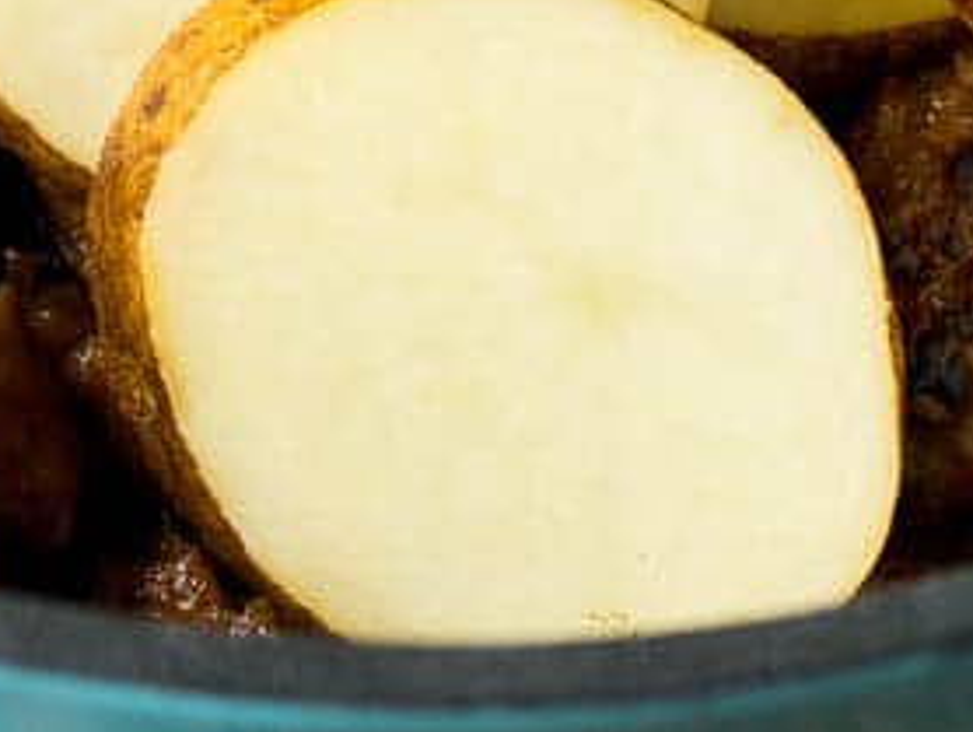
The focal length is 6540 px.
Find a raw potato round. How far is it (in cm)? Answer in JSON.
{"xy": [498, 302], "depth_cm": 50.0}
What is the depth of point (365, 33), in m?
0.501
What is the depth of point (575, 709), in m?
0.432
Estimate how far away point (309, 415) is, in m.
0.497
